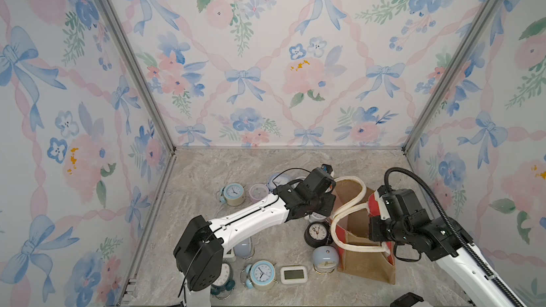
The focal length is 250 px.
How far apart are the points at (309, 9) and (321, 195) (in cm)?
62.0
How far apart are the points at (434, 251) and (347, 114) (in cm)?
77.6
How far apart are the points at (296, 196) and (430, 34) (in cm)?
77.4
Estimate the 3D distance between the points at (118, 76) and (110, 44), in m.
0.099
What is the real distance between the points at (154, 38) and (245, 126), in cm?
48.8
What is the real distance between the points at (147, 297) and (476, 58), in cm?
137.1
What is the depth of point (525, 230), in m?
0.672
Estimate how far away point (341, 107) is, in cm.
110.6
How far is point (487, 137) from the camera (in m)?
0.800
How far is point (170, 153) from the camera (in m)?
1.260
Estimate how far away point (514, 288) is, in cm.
70.5
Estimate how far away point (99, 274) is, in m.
0.767
